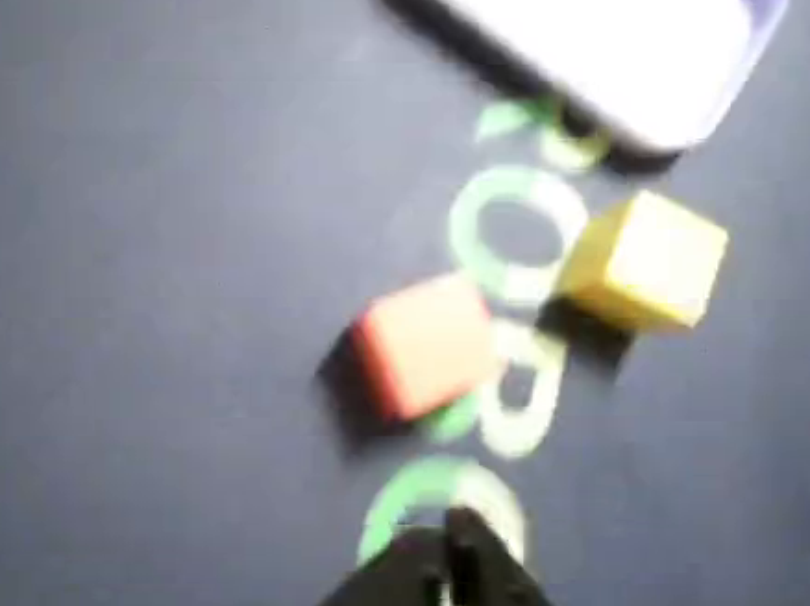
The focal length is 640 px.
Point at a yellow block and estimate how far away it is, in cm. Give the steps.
Location: (642, 266)
Edge pixels: (583, 233), (708, 295)
Apparent size = √((708 - 583)² + (295 - 233)²) = 140 px
Real size ≈ 3.6 cm
Distance from the camera = focal length × real size / apparent size = 640 × 3.6 / 140 = 16.5 cm
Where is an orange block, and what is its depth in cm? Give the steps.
Location: (424, 337)
Edge pixels: (403, 290), (453, 397)
Apparent size = √((453 - 403)² + (397 - 290)²) = 118 px
Real size ≈ 2.9 cm
Distance from the camera = focal length × real size / apparent size = 640 × 2.9 / 118 = 15.7 cm
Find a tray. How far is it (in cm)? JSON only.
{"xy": [646, 19], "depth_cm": 21.4}
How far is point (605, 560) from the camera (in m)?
0.178
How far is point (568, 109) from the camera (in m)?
0.200
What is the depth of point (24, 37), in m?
0.163
